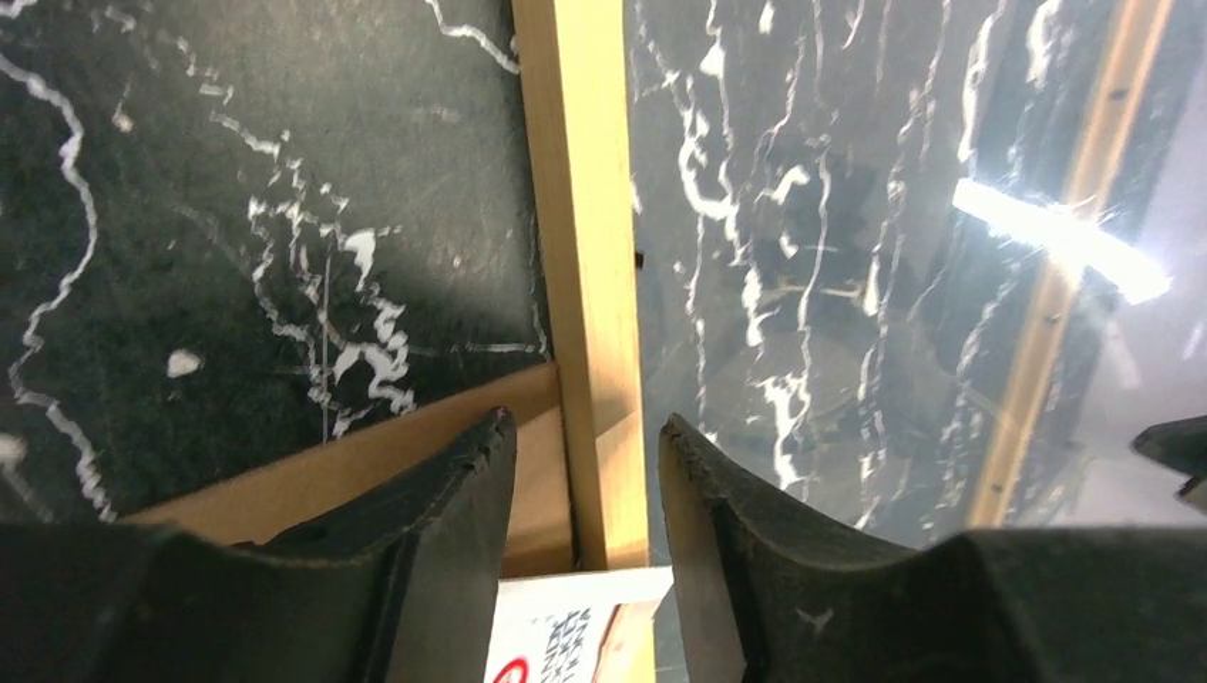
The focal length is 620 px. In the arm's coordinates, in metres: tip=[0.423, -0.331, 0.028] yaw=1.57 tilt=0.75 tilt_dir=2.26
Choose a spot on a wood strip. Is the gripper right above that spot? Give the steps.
Wood strip: at (999, 480)
Going straight down, the gripper lands at: (571, 412)
Gap right in the image ≈ 0.386 m
Gap up in the image ≈ -0.197 m
Image right, in the arm's axes = (cos(yaw), sin(yaw)) = (cos(1.57), sin(1.57)) = (0.001, 1.000)
Image up, in the arm's axes = (-sin(yaw), cos(yaw)) = (-1.000, 0.001)
Move = gap right × image right + gap up × image up = 0.386 × (0.001, 1.000) + (-0.197) × (-1.000, 0.001) = (0.197, 0.386) m
Target = tip + move = (0.423, -0.331) + (0.197, 0.386) = (0.620, 0.055) m
Distance to move = √(0.197² + 0.386²) = 0.433 m
Lined up (within 0.02 m)? 0.433 ≥ 0.02, so no
